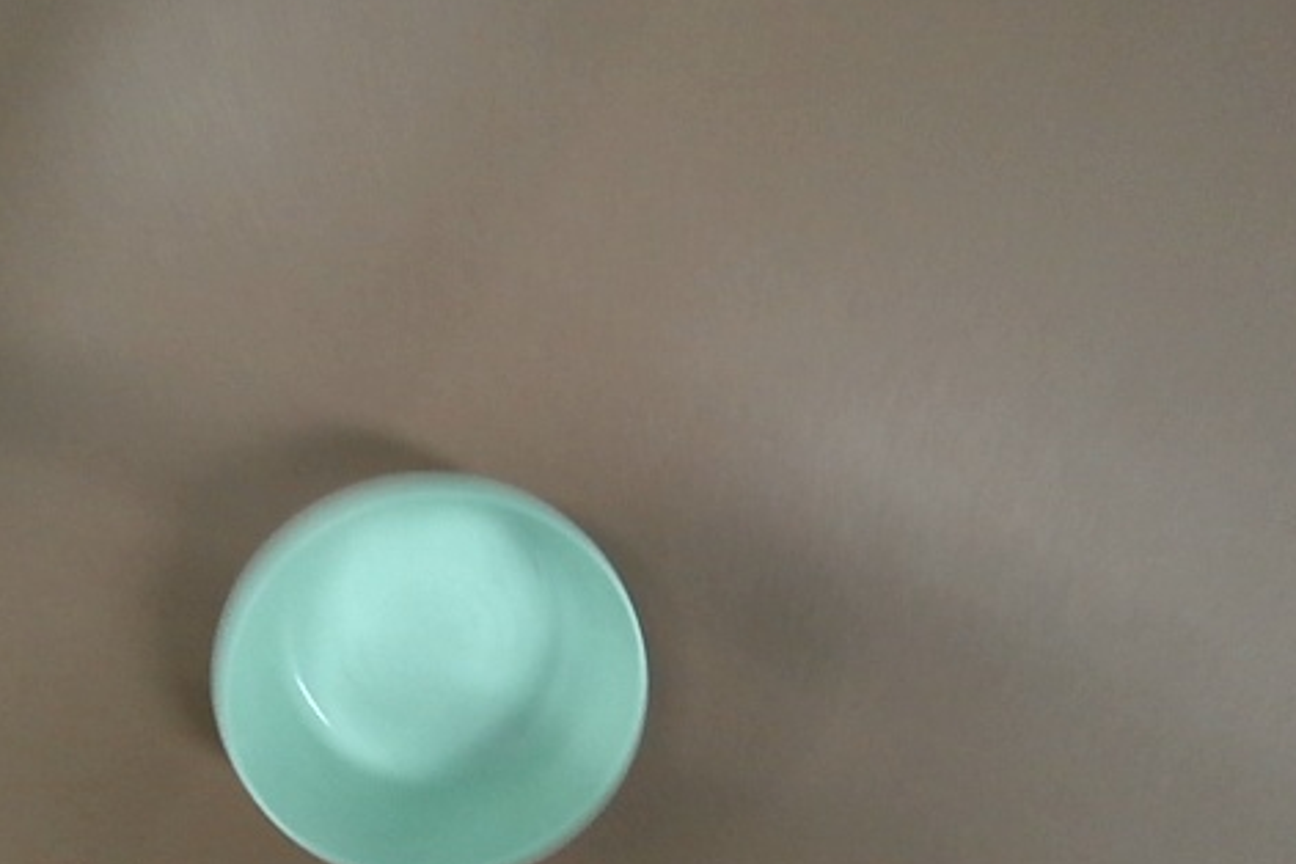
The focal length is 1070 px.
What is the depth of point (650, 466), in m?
0.333
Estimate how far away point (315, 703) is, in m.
0.332
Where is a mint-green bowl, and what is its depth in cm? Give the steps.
Location: (427, 659)
Edges: (213, 679), (645, 679)
Size in the image = 645 - 213 = 432 px
Actual size ≈ 12.7 cm
Distance = focal length × actual size / size in the image = 1070 × 12.7 / 432 = 31.5 cm
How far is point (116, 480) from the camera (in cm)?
31.4
